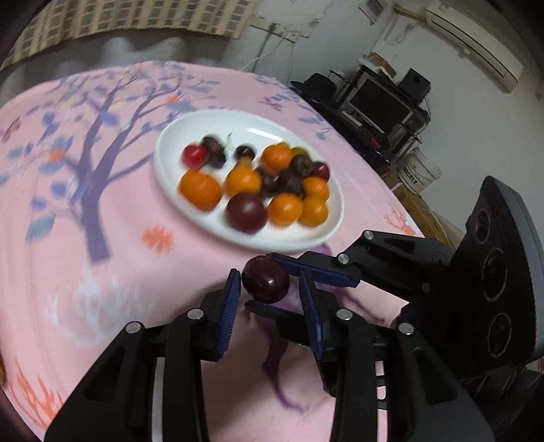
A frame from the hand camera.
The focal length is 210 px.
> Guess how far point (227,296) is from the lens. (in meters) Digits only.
0.093
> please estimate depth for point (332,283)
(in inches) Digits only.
4.7
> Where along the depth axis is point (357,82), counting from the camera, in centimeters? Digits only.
120.4
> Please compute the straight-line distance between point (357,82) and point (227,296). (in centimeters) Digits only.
170.1
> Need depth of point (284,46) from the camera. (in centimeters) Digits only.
89.3
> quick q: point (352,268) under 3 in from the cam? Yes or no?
No.
